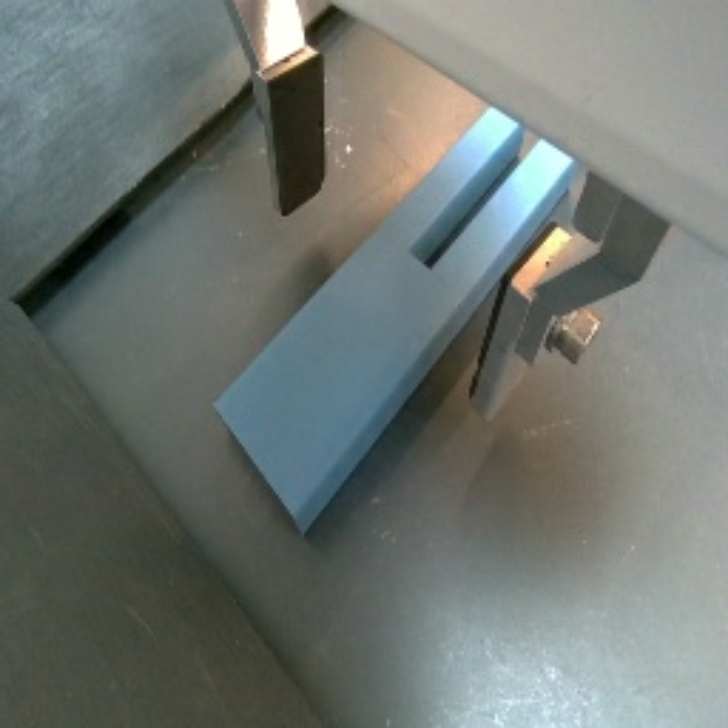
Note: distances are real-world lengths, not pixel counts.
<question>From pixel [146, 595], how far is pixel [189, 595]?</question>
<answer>They're about 1.1 cm apart.</answer>
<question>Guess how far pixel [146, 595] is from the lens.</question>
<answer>I'd estimate 10.8 cm.</answer>
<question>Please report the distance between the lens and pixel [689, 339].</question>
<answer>Approximately 15.2 cm.</answer>
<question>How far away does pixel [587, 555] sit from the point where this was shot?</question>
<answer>Roughly 12.6 cm.</answer>
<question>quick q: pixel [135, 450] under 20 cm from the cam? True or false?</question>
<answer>True.</answer>
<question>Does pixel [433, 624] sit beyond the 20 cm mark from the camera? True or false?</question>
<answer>False.</answer>
